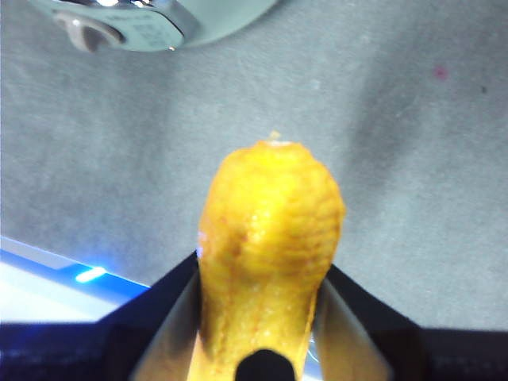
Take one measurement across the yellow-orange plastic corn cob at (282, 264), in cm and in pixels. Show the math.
True size: about 3.7 cm
Edges: (199, 258), (329, 268)
Size in pixels = sqrt((329 - 199)^2 + (268 - 258)^2) = 130 px
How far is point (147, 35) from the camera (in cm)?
23.1
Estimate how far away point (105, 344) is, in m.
0.054
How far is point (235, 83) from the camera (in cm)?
30.9
